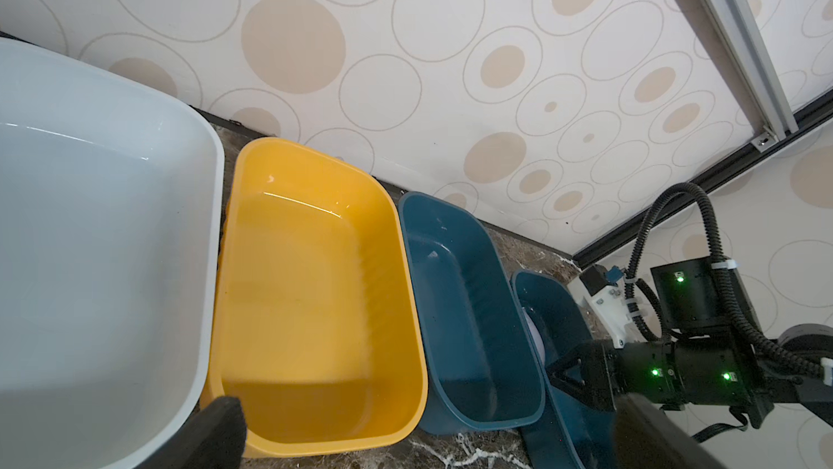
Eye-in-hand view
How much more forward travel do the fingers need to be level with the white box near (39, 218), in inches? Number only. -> 6.2
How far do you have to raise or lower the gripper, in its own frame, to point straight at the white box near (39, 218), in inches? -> 1.3 down
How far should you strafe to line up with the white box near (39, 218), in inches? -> 10.2 left
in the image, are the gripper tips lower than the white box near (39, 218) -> yes
